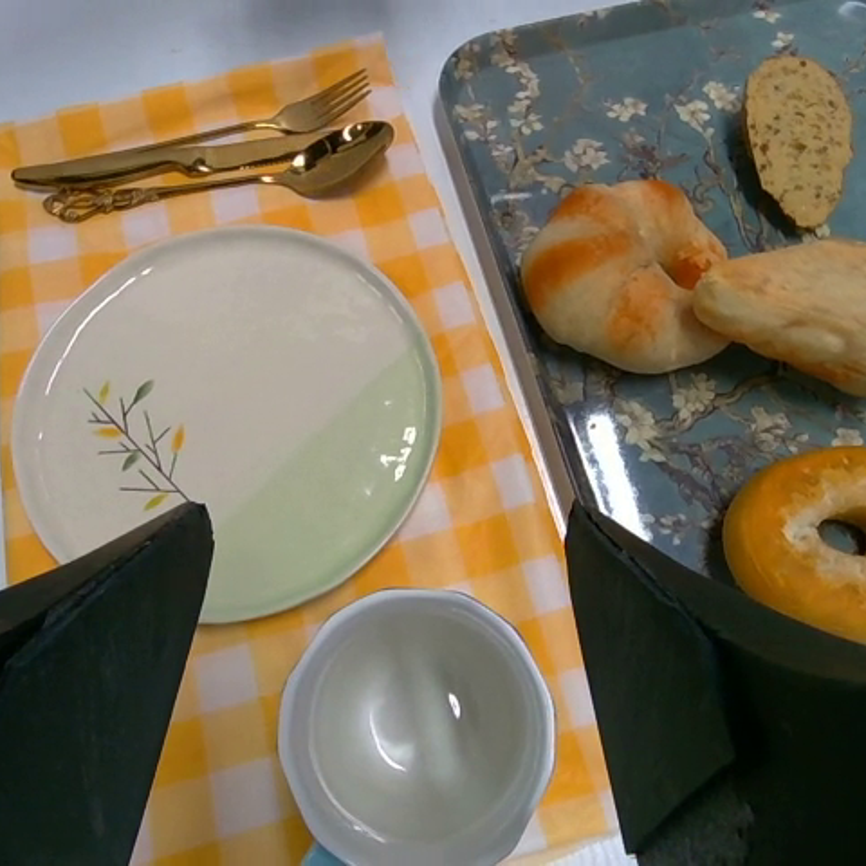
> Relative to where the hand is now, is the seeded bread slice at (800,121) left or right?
Right
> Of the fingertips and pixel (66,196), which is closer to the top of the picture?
Pixel (66,196)
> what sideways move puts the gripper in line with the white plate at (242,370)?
Left: 8 cm
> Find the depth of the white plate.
36 cm
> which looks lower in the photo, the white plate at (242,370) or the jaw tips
The jaw tips
